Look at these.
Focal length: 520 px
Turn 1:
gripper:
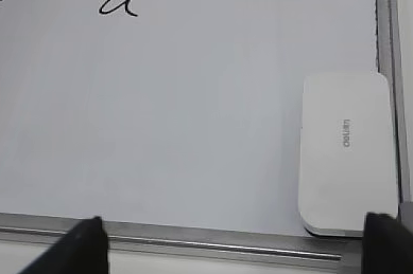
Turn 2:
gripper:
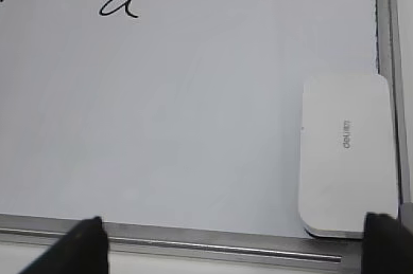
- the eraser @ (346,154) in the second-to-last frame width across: 6.3 centimetres
